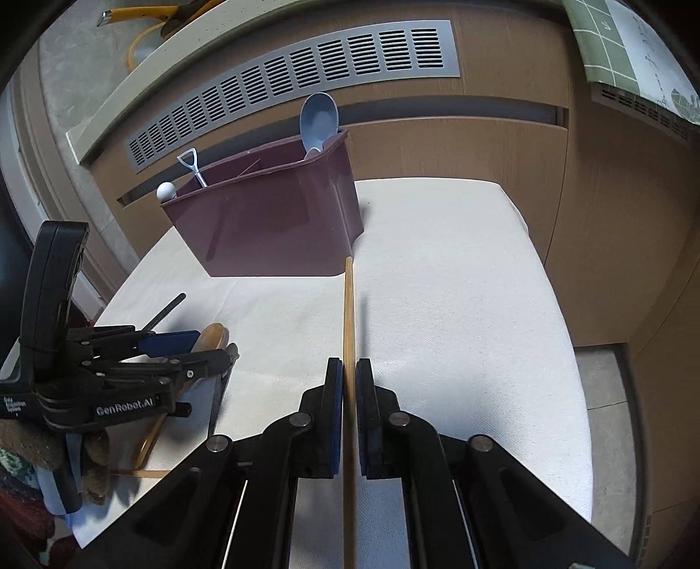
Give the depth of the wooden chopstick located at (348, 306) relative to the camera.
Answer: 158 mm
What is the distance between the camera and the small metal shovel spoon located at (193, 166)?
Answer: 249 mm
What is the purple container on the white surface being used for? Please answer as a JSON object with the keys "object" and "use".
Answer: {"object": "purple container", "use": "holding utensils"}
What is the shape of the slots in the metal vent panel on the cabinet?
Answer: The slots are narrow and elongated.
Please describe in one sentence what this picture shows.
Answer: A black gripper holds a thin wooden stick over a white surface, with a purple container of utensils ahead, another gripper device at the left, and brown cabinets in the background.
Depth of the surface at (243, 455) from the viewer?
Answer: 64 mm
